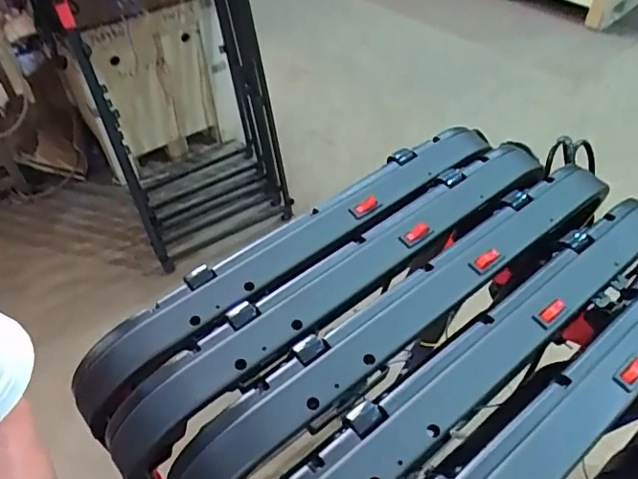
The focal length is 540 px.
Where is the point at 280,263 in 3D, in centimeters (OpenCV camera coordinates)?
(-3.2, 2.0, 45.1)

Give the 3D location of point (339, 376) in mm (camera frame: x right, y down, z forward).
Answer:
(14, 93, 368)

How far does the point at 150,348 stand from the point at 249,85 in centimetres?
170.6

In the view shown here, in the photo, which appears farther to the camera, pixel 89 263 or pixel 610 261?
pixel 89 263

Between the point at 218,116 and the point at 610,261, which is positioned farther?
the point at 218,116

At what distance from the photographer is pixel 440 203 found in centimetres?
47.9

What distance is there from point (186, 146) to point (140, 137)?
202 millimetres

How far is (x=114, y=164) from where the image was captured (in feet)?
7.02

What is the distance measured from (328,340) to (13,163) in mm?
2095

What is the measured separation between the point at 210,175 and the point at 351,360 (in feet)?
6.08

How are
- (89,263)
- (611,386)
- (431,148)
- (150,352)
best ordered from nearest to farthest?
(611,386)
(150,352)
(431,148)
(89,263)

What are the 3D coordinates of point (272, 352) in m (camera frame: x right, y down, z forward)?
(-0.033, 0.081, 0.389)

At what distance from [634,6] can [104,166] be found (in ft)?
7.16

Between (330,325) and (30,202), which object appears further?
(30,202)

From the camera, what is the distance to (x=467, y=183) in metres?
0.50

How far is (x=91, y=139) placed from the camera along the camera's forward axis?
85.89 inches

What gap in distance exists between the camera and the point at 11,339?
323 millimetres

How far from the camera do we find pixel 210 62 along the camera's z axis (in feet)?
7.25

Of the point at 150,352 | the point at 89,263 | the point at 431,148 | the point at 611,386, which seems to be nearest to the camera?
the point at 611,386

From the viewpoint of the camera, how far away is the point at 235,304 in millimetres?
424

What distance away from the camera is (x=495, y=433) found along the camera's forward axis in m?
0.34

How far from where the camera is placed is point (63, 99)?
223.4cm

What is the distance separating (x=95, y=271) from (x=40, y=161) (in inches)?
22.70
